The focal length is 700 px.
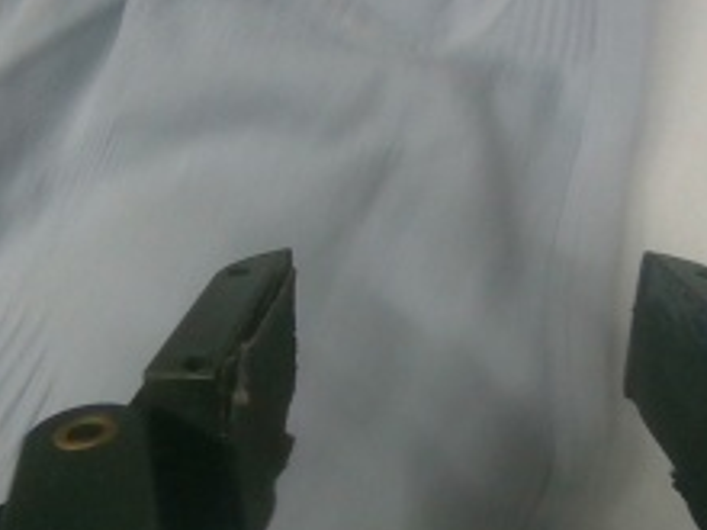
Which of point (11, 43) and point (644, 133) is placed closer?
point (644, 133)

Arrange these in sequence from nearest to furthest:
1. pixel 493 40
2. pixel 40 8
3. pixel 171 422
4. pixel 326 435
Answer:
1. pixel 171 422
2. pixel 326 435
3. pixel 493 40
4. pixel 40 8

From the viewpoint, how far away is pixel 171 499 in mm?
73

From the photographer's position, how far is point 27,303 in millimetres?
189

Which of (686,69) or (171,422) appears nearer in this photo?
(171,422)

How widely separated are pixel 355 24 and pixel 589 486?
14.2cm

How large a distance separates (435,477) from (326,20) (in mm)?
136

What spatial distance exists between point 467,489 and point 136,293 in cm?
9.7

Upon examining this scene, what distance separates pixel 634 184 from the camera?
17.4 centimetres

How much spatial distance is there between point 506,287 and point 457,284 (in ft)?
0.037

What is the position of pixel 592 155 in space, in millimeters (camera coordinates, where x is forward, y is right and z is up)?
(172, 60, 27)

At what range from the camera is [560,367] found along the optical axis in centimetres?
15.5

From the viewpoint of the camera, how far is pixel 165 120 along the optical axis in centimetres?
20.3

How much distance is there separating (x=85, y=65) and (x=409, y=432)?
15.4 cm

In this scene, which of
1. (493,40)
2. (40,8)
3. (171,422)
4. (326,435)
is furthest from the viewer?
(40,8)

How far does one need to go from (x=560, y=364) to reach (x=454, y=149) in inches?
2.39

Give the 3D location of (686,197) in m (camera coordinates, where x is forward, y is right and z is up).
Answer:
(0.176, 0.086, 0.017)

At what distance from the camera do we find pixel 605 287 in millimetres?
161

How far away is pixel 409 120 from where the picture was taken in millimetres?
186

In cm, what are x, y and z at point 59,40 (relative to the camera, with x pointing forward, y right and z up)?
(22.7, -9.3, 7.1)

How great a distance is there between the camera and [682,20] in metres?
0.202

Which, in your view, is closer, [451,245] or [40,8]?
[451,245]

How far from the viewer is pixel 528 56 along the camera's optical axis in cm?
18.8
